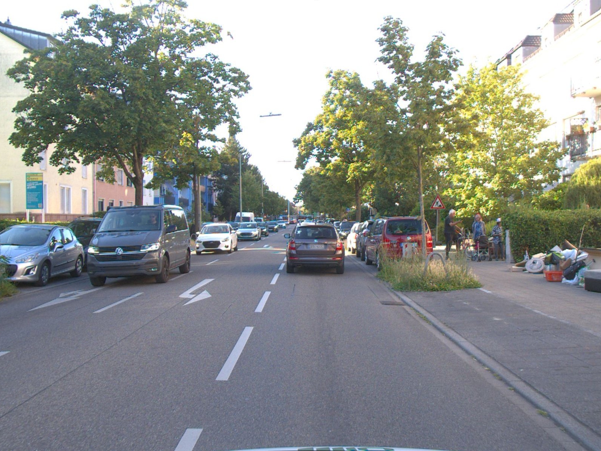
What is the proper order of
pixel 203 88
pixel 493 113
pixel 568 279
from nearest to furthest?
pixel 568 279, pixel 203 88, pixel 493 113

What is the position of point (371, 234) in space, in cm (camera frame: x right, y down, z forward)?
(249, 30, 2126)

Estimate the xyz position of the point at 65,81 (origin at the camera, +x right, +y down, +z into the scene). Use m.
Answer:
(-9.10, -5.29, 23.65)

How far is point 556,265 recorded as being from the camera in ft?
48.8

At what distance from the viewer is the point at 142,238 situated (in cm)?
1550

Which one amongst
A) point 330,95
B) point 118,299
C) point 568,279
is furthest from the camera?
point 330,95

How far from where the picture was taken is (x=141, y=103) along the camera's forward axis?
22.6 meters

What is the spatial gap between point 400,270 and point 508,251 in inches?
309

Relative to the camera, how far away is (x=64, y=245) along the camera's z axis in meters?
16.9

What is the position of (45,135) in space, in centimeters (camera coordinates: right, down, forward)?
(-950, -320, 2284)

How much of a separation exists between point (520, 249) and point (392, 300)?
944 centimetres

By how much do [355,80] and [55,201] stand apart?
35.0 m

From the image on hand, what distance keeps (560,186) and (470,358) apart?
24.5m

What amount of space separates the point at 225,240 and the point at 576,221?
1681cm

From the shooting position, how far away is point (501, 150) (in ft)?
94.5

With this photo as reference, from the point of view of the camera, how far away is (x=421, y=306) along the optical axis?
11152mm

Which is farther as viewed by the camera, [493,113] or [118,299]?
[493,113]

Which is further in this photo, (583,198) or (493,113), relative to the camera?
(493,113)

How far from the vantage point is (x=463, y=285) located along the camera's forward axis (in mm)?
13626

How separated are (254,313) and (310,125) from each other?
26566 millimetres

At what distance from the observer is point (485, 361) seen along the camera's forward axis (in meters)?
6.92

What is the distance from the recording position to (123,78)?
21.7 metres

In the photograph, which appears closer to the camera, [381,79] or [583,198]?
[381,79]
